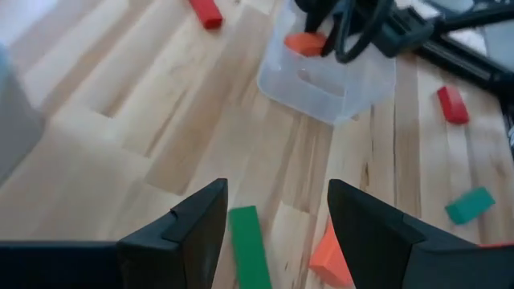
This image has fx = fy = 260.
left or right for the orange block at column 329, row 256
Right, judging by the image.

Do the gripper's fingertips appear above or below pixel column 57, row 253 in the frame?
In the frame, the gripper's fingertips are above pixel column 57, row 253.

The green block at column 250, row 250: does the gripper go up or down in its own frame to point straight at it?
It's down.

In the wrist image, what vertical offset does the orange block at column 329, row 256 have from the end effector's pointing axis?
I'd say 11.0 centimetres down.

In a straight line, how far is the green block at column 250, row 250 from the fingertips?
It's 13.0 centimetres.

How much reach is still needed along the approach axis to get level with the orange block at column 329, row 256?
Looks like 8.2 centimetres.

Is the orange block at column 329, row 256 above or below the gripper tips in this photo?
In the photo, the orange block at column 329, row 256 is below the gripper tips.

